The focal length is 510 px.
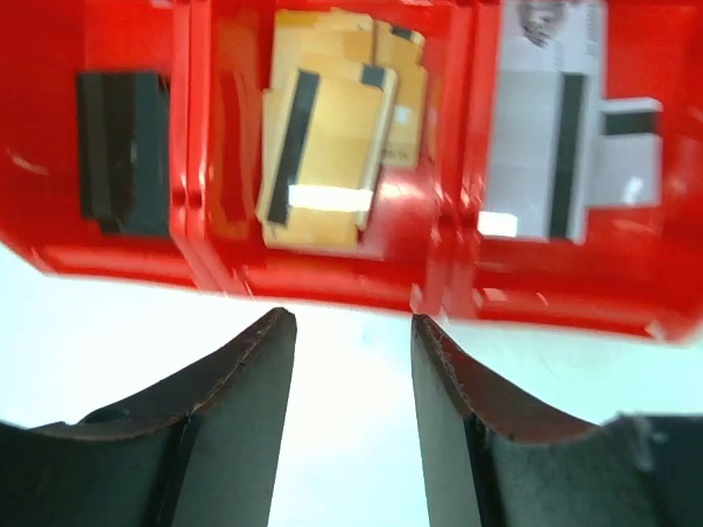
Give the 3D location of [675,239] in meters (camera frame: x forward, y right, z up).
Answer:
(0.246, 0.163, 0.012)

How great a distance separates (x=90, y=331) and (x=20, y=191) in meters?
0.111

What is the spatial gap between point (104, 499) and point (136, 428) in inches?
0.53

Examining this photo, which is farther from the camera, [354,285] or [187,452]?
[354,285]

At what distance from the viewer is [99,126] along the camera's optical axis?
0.983 ft

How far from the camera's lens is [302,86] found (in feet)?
0.898

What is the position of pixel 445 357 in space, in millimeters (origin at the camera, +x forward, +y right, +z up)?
(103, 19, -19)

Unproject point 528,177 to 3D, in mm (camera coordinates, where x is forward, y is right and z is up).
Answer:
(260, 93, 45)

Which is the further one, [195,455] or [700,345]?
[700,345]

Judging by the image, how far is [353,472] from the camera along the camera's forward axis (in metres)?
0.323

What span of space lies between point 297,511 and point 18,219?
0.245 meters

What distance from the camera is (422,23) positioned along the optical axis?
26.8 centimetres

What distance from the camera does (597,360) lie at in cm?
28.2

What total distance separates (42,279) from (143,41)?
0.568 ft

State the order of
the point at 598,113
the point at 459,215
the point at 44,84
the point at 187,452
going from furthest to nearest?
the point at 44,84
the point at 598,113
the point at 459,215
the point at 187,452

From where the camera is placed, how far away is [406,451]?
12.33 inches

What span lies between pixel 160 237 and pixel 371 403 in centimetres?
16.3

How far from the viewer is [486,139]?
0.670 ft

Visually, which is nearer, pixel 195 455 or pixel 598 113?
pixel 195 455

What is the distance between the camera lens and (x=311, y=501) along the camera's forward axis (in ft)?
1.089

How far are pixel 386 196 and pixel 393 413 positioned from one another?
0.133 meters

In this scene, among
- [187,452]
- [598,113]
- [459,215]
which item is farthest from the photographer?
[598,113]

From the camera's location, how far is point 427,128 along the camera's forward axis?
276 mm
